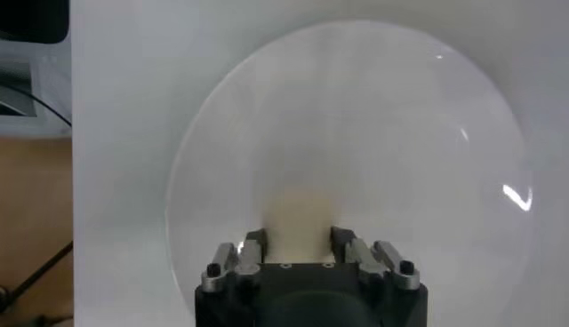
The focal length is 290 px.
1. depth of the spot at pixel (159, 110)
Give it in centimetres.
Depth: 23.4 centimetres.
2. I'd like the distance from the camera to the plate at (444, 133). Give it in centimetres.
It's roughly 26.0 centimetres from the lens.
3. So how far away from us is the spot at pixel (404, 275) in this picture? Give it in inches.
That's 5.9 inches.
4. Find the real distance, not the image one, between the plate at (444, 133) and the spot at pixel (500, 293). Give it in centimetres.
About 15.7 centimetres.
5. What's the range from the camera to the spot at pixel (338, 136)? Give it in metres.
Estimated at 0.249 metres.
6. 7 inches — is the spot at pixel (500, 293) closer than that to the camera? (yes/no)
no
